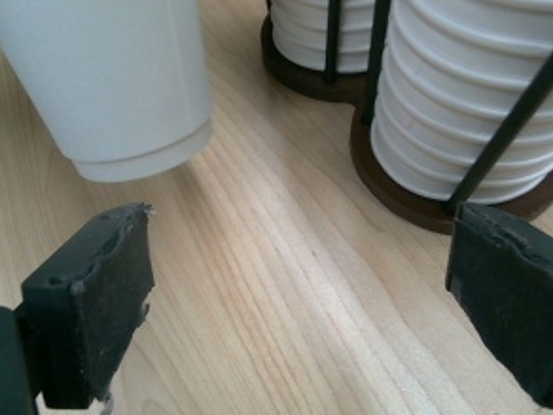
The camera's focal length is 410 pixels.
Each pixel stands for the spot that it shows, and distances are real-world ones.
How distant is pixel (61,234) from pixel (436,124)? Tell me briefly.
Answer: Approximately 189 mm.
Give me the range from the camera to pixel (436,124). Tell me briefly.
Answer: Looks like 158 mm.
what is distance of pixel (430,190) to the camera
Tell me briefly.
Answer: It's about 189 mm away.
